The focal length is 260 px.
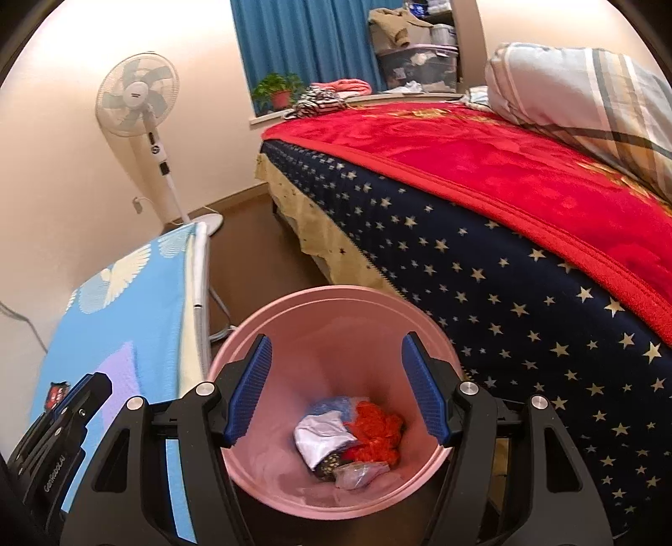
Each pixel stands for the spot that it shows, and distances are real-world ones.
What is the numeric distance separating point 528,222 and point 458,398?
0.426ft

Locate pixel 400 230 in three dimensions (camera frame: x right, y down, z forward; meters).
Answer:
(0.062, -0.044, 0.242)

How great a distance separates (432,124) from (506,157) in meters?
0.22

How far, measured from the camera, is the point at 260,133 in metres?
1.38

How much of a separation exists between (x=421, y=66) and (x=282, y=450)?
2411 mm

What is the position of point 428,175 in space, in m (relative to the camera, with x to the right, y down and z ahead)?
(0.085, -0.092, 0.214)

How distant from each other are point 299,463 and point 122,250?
107.0 centimetres

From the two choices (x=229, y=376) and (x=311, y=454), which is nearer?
(x=229, y=376)

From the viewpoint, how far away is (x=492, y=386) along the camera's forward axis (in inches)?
6.91

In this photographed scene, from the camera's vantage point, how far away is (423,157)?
9.72 inches

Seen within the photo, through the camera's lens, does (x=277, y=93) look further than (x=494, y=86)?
Yes

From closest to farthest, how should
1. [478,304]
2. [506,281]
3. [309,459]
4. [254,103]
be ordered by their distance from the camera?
[506,281] → [478,304] → [309,459] → [254,103]

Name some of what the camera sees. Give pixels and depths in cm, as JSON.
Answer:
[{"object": "bed", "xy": [504, 252], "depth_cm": 14.2}, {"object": "pink bin", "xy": [269, 313], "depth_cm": 30.3}]

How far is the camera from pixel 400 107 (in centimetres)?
79.3

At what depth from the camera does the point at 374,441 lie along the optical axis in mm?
336

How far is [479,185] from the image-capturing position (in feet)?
0.58

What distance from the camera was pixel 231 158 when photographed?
4.524ft

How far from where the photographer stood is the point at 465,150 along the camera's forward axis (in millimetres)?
240
